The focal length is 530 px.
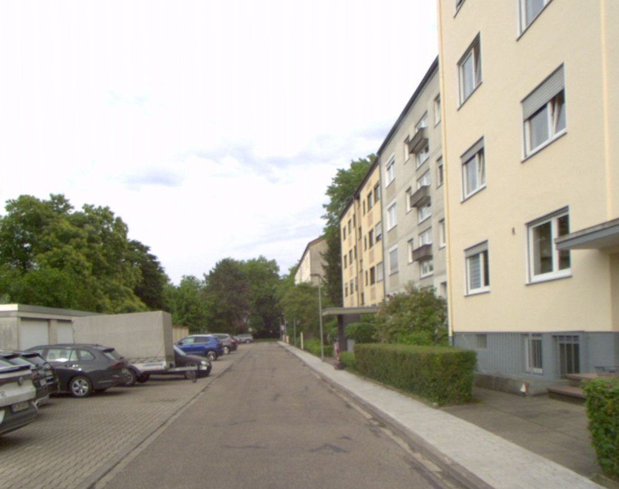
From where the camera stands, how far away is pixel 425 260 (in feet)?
87.9

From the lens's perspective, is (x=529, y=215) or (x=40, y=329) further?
(x=40, y=329)

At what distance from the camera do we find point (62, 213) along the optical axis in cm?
4394

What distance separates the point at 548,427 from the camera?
296 inches

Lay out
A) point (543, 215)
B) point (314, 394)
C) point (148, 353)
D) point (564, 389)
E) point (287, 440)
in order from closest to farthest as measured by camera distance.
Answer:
point (287, 440) → point (564, 389) → point (543, 215) → point (314, 394) → point (148, 353)

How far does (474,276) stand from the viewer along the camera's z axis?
1589 cm

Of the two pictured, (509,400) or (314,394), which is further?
(314,394)

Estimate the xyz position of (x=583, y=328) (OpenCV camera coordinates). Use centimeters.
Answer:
(504, 161, 998)

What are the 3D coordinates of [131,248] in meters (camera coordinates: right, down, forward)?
(-18.14, 0.57, 52.88)

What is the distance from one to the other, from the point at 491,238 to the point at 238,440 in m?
9.14

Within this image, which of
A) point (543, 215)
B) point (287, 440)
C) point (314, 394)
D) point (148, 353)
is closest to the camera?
point (287, 440)

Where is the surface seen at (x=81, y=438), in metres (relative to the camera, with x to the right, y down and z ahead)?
(-3.96, 3.34, 8.45)

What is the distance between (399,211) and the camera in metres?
32.0

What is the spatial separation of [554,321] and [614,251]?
8.17 ft

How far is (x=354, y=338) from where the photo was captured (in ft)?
70.9

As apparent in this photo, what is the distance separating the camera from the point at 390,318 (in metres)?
18.5

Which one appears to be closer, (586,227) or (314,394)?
(586,227)

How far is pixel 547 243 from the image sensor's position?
1263 centimetres

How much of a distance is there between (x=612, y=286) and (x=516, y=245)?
3586 mm

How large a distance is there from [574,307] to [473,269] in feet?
18.6

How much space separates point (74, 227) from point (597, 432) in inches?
1677

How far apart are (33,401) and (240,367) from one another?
18112 mm

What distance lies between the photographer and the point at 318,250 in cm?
6731
